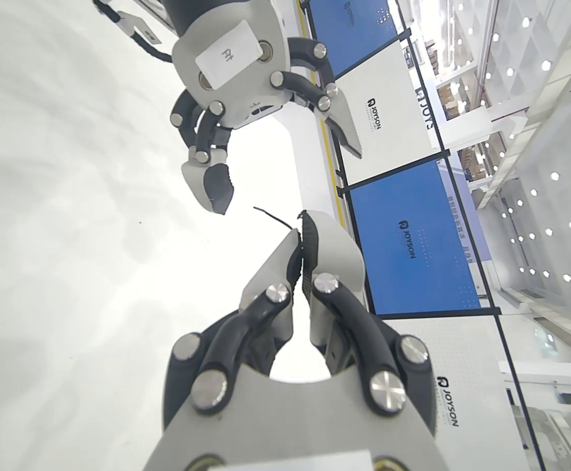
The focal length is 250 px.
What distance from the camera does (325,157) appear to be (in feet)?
8.188

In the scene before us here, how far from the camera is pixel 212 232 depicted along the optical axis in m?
0.373

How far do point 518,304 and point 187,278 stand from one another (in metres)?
8.717

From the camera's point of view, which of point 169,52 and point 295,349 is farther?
point 295,349

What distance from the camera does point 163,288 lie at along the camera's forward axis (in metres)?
0.298

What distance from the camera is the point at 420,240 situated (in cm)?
205.8

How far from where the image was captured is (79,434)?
0.215 metres

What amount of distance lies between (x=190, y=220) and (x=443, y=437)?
8.529ft

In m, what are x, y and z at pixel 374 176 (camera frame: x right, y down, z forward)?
(0.986, -0.636, 2.388)

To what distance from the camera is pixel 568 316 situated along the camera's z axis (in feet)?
17.395

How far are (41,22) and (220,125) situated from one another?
10.61 inches

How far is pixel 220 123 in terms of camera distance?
163mm

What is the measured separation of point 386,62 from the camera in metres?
2.326

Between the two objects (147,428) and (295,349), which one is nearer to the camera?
(147,428)

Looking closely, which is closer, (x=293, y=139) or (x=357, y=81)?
(x=293, y=139)

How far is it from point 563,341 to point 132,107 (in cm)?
874.2

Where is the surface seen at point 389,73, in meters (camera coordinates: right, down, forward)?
(1.117, -1.715, 2.299)
